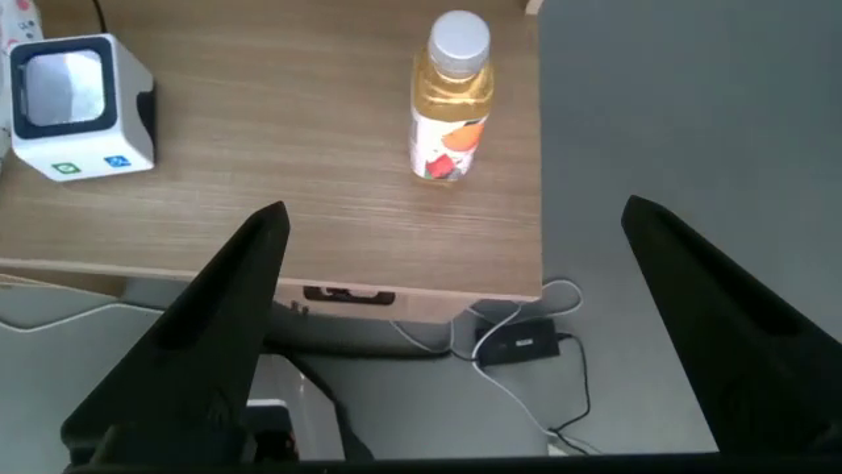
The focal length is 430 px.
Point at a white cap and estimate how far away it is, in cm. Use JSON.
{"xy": [459, 41], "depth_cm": 26.8}
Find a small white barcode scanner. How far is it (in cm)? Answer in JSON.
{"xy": [76, 105], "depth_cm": 37.5}
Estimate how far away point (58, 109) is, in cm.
37.4
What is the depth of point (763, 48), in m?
1.42
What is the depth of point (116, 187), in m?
0.42
